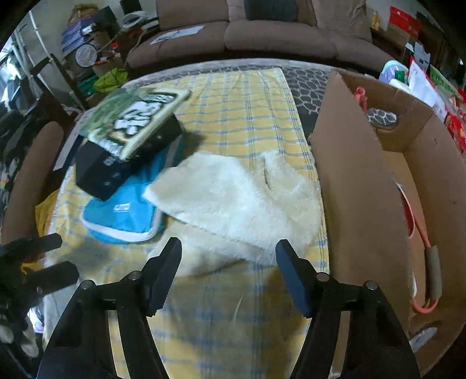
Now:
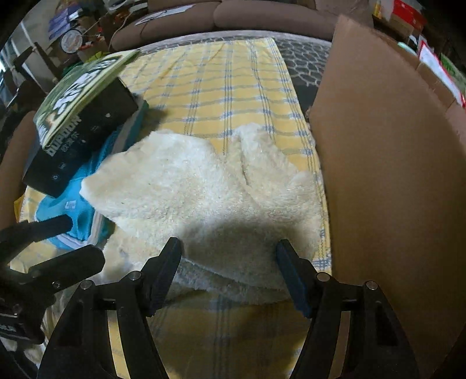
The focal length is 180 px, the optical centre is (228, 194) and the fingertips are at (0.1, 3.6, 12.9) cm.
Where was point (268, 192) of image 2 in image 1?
[284, 194]
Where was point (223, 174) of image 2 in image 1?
[254, 184]
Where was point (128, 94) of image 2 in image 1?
[176, 122]
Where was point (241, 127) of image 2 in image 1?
[265, 152]
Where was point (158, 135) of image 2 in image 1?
[200, 155]
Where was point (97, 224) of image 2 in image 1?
[158, 220]
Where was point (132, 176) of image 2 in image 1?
[188, 184]
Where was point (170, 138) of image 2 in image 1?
[212, 158]
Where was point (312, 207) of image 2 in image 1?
[313, 205]
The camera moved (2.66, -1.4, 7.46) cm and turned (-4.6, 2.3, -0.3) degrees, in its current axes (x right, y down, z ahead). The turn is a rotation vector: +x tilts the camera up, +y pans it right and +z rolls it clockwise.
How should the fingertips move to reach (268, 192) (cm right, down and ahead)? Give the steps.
Match in image 1: (284, 194)
Lens distortion: small
With the camera's turn undone = (284, 194) rotated by (4.6, -2.3, 0.3) degrees = (276, 180)
Shift in y = 180 - 192 = -12 px
Pixels from centre = 180 - 194 = -14 px
Depth = (focal length * move down - pixels from centre * move ahead) / shift = (180 * (-1.4) - (-14) * 7.46) / (-12) = (-252 - (-104.44)) / (-12) = -147.56 / (-12) = 12.3 cm
Right of the camera = (x - centre x) * depth / focal length = (268 - 228) * 12.3 / 180 = 2.7 cm
Down from the camera = (y - centre y) * depth / focal length = (192 - 194) * 12.3 / 180 = -0.1 cm
Offset = (right, down, depth) - fingertips = (2.7, -0.1, 12.3) - (0.1, 3.6, 12.9) = (2.6, -3.7, -0.6) cm
If I closed now, would that point be between the fingertips? no
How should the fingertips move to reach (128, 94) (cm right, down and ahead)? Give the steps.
Match in image 1: (176, 122)
Lens distortion: too large to triangulate
Estimated depth ≈ 15.8 cm
Right of the camera ≈ -11.5 cm
Down from the camera ≈ -11.4 cm
Offset = (right, down, depth) - fingertips = (-11.5, -11.4, 15.8) - (0.1, 3.6, 12.9) = (-11.6, -15.0, 2.9) cm
If I closed now, would that point be between the fingertips? no
